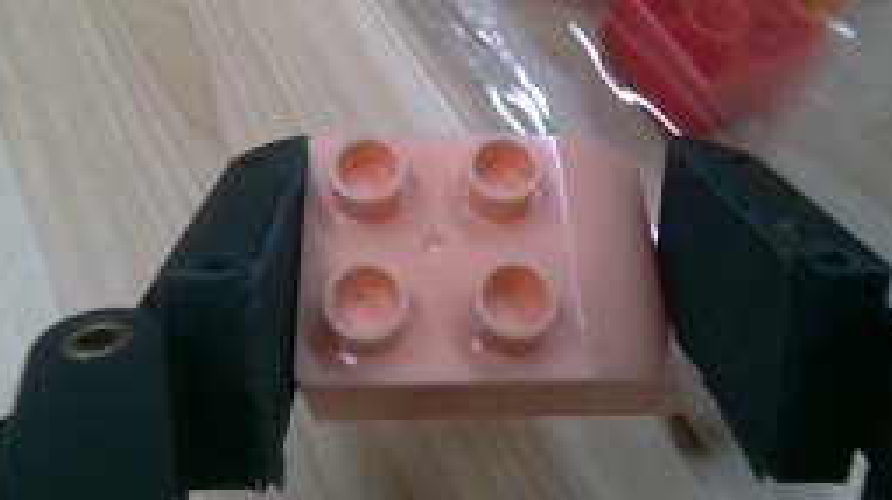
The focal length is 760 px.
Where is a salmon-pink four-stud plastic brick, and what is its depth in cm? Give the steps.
Location: (480, 305)
Opposite edges: (484, 138), (484, 414)
Size in pixels = 414 - 138 = 276 px
Physical size ~ 3.3 cm
Distance = focal length * physical size / size in pixels = 760 * 3.3 / 276 = 9.1 cm
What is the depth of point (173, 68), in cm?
17.2
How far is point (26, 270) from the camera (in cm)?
14.4
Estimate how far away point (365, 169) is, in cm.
10.0
